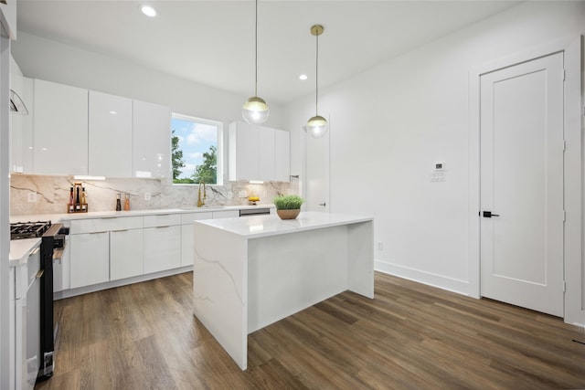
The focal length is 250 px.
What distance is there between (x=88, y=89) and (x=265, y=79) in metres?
2.38

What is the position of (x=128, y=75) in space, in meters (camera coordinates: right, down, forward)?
(-2.31, -1.69, 3.49)

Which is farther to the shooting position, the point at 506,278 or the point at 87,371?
the point at 506,278

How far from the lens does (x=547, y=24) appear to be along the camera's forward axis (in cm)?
228

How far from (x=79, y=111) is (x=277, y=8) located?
250 centimetres

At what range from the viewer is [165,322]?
7.22ft

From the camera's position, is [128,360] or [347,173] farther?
[347,173]

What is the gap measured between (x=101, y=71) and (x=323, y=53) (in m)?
2.96

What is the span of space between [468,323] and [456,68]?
2.70m

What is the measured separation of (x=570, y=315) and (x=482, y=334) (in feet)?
2.95

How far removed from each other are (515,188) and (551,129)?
0.60 meters

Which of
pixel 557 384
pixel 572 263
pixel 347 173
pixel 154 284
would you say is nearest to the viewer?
pixel 557 384

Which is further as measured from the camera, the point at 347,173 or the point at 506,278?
the point at 347,173

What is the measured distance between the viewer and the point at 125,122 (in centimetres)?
316

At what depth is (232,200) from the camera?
4637 mm

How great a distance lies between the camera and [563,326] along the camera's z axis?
2.12 m

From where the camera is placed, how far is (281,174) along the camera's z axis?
499 centimetres

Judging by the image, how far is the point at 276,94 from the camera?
4730 mm

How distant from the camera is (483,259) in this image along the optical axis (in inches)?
106

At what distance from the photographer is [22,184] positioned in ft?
9.29

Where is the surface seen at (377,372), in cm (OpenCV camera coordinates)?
(56, 115, 161)

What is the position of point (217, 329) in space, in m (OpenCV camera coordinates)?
(-0.59, 1.06, 1.95)

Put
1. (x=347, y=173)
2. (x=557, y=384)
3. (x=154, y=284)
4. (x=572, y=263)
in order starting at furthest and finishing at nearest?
(x=347, y=173) → (x=154, y=284) → (x=572, y=263) → (x=557, y=384)
